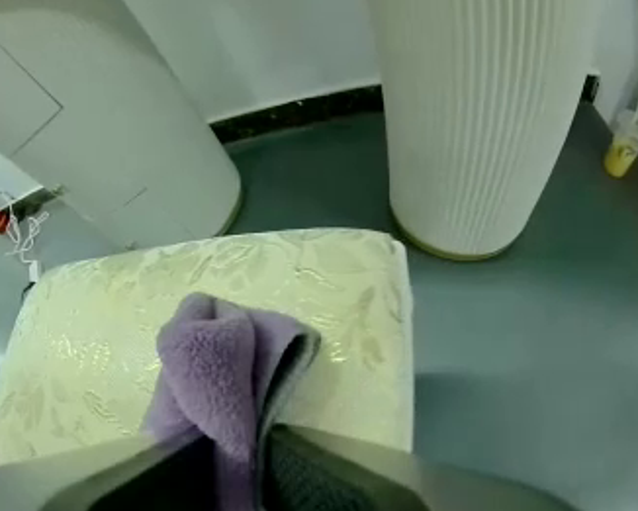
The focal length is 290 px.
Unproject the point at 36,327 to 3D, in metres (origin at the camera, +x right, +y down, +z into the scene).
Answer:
(-0.234, 0.060, 0.171)

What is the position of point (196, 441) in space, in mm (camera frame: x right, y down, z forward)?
(-37, 61, 80)

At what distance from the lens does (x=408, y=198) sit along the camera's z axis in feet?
1.824

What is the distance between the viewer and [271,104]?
2.825 feet

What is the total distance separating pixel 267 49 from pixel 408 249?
0.623 m

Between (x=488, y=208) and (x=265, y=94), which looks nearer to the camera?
(x=488, y=208)

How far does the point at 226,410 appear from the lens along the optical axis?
86mm

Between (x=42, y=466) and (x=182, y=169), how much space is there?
622mm

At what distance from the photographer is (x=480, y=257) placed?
571 mm

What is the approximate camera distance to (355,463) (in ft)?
0.240

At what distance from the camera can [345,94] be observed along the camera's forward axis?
83.6cm

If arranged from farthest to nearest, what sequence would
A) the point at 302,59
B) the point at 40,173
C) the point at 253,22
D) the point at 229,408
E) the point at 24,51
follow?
the point at 302,59 → the point at 253,22 → the point at 40,173 → the point at 24,51 → the point at 229,408

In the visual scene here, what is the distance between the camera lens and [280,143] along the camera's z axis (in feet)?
2.988

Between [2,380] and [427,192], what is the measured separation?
607 millimetres

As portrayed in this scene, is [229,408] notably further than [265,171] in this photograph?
No

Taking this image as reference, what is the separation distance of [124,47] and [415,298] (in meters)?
0.694

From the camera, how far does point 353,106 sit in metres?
0.869

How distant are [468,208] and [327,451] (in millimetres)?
483

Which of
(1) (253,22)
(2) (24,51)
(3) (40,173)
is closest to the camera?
(2) (24,51)

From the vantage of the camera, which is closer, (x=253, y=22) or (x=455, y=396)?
(x=455, y=396)

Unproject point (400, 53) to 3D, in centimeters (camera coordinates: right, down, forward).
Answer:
(11.0, -24.5, 33.8)

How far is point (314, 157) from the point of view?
842mm

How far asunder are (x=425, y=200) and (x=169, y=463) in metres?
0.527
